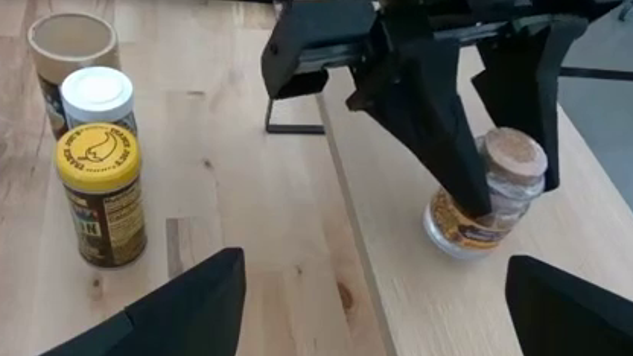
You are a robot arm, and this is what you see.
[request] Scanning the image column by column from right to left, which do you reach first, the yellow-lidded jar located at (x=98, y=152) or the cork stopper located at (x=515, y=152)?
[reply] The cork stopper
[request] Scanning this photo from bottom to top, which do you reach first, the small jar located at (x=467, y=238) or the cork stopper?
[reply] The small jar
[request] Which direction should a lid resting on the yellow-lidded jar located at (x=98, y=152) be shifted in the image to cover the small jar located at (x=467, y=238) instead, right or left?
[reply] Right
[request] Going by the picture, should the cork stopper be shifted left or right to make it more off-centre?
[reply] Right
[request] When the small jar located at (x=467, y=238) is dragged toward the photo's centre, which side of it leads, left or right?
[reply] Left
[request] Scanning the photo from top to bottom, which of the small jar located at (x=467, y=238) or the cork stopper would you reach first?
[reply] The cork stopper
